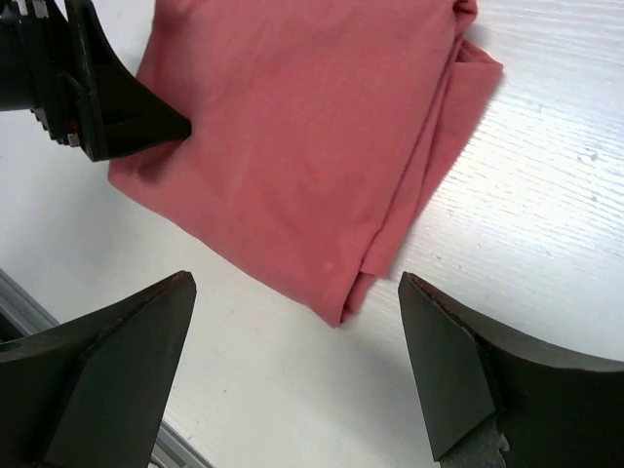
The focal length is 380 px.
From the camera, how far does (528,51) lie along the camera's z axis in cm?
22.6

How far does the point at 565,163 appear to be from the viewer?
0.711 feet

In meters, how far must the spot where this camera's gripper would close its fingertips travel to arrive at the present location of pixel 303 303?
0.14

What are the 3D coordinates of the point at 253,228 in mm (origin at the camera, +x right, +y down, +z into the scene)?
(-45, -9, 291)

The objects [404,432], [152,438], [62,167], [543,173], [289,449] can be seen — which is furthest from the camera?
[62,167]

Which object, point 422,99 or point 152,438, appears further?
point 422,99

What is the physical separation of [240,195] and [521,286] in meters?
0.20

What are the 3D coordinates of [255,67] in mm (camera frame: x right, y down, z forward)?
(-43, -130, 288)

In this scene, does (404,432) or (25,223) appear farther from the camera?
(25,223)

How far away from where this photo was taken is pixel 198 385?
0.34 m

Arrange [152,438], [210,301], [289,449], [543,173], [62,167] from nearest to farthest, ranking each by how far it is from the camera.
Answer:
[152,438], [543,173], [289,449], [210,301], [62,167]

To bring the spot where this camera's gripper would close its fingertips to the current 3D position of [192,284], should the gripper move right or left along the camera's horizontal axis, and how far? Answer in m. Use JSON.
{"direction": "left", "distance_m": 0.041}

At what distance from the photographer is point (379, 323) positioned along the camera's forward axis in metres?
0.27

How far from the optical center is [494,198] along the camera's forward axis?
23.3 centimetres

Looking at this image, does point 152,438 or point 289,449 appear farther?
point 289,449

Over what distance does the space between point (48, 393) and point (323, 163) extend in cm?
22.6

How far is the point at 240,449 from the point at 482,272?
242mm

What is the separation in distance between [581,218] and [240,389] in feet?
0.90

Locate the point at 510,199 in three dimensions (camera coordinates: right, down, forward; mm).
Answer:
(120, -24, 230)

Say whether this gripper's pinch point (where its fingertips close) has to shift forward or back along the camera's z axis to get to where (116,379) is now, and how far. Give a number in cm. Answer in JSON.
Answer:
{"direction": "back", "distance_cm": 5.8}

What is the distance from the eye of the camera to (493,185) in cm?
23.4

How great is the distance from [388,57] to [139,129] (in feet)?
0.62

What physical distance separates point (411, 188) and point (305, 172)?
77 mm

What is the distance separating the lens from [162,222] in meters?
0.36

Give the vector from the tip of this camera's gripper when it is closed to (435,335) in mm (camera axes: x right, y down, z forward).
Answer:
(42, 11, -40)

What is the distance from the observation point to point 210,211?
1.002 ft

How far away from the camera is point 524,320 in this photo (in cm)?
22.5
